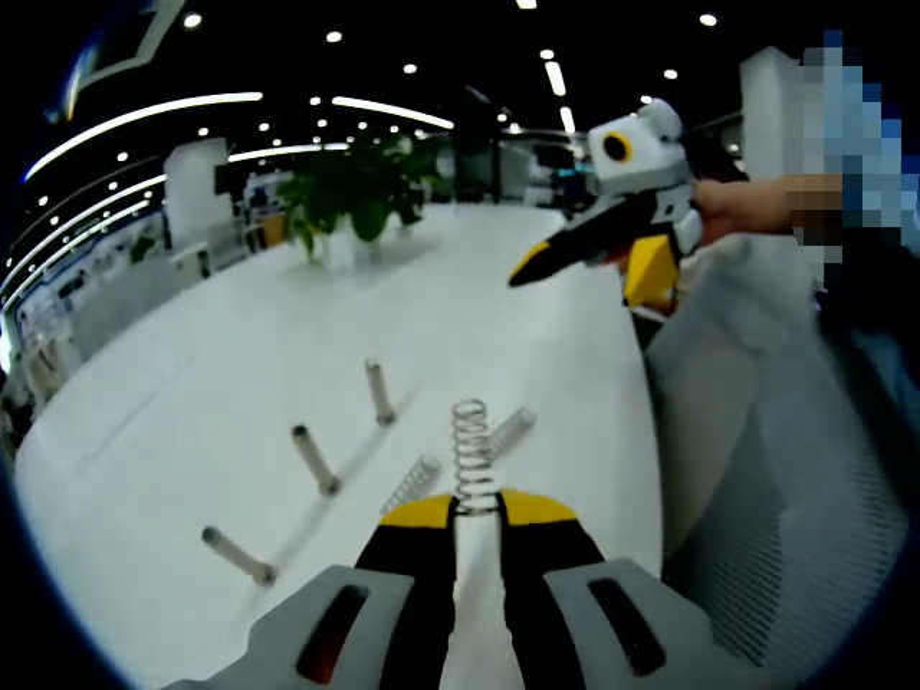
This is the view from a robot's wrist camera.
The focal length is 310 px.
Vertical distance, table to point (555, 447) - 0.0 inches
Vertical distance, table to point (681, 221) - 6.5 inches
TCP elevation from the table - 2.6 inches
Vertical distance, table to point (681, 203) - 7.0 inches
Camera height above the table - 7.1 inches
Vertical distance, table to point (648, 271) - 5.3 inches
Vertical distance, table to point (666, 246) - 5.8 inches
